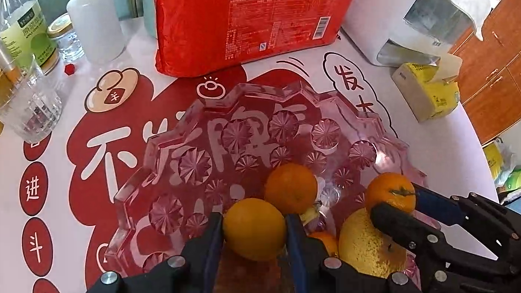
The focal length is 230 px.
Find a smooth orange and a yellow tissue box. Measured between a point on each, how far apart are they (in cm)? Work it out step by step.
Smooth orange: pixel (254, 229), depth ≈ 10.4 cm
Yellow tissue box: pixel (428, 89), depth ≈ 27.1 cm
Offset in the image plane ≈ 32.1 cm
Depth offset = 27.1 − 10.4 = 16.7 cm
Distance = √(offset in the image plane² + depth offset²) = √(32.1² + 16.7²) = 36.2 cm
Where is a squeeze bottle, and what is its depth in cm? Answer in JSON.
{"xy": [95, 19], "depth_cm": 18.3}
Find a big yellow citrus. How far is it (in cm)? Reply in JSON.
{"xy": [367, 245], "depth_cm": 13.9}
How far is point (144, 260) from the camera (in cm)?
12.7
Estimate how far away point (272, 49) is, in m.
0.266
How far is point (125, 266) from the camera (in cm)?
11.4
